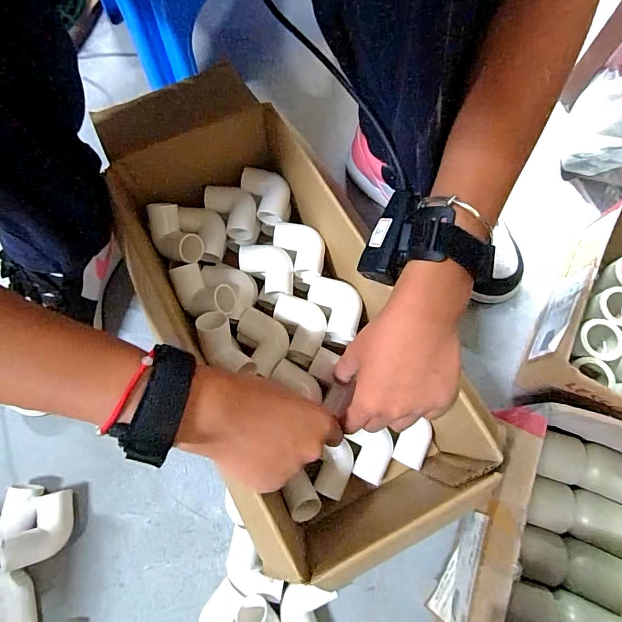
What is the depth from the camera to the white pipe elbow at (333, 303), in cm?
41.2
